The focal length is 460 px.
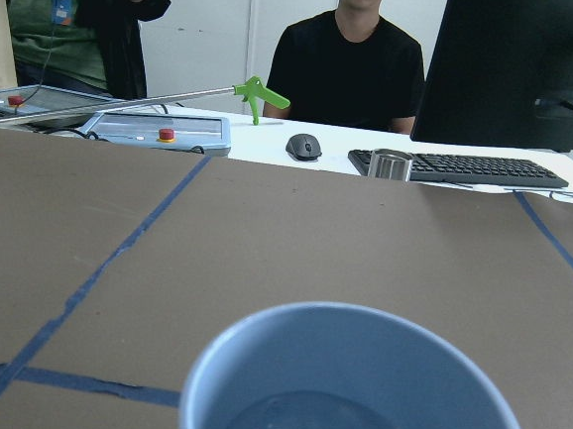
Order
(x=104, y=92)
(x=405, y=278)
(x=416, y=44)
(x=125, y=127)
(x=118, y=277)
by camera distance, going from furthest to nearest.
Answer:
(x=104, y=92)
(x=416, y=44)
(x=125, y=127)
(x=405, y=278)
(x=118, y=277)

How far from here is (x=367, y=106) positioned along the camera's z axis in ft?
4.663

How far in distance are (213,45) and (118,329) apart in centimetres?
235.7

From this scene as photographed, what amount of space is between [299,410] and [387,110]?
133.1 centimetres

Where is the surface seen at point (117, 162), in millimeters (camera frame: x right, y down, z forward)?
(-205, -63, 556)

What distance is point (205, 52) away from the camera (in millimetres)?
2437

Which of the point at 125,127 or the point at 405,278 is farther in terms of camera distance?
the point at 125,127

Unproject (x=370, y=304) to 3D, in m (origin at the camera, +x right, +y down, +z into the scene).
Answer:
(0.062, 0.067, 0.340)

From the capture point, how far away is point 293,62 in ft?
4.645

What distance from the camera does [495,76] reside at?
622 mm

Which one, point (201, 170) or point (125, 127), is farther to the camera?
point (125, 127)

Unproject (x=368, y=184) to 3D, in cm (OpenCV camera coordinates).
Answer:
(10.3, -3.7, 57.7)

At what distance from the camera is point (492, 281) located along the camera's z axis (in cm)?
38.8

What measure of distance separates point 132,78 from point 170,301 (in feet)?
4.914

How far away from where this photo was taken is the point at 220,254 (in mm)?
384

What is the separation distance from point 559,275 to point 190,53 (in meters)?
2.358

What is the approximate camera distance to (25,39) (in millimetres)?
1436

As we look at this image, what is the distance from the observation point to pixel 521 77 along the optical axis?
63.0cm

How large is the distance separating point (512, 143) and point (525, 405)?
50.8 centimetres

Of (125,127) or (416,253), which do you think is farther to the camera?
(125,127)

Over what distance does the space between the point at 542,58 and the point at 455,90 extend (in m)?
0.126

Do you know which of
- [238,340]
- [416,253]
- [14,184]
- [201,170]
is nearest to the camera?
[238,340]

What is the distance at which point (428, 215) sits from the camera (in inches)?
19.93
